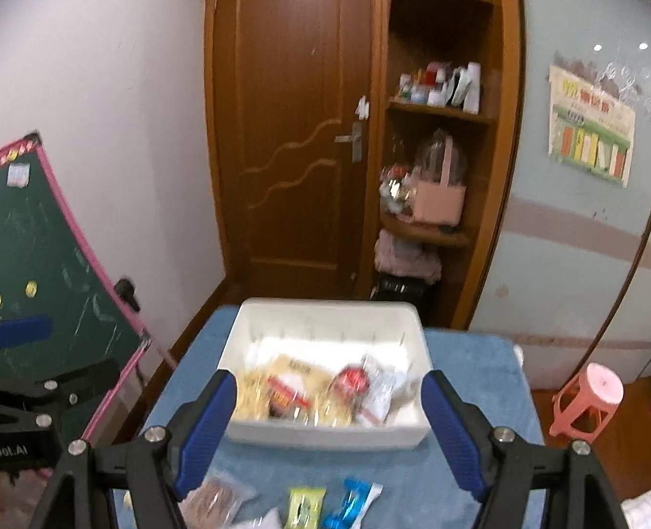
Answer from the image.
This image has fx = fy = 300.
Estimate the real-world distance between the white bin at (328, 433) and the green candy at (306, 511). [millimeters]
112 millimeters
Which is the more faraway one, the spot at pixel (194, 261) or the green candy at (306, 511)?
the spot at pixel (194, 261)
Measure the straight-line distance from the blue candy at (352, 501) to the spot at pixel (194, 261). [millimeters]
1468 millimeters
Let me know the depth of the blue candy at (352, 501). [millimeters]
279 millimeters
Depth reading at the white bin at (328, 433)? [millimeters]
331 millimeters
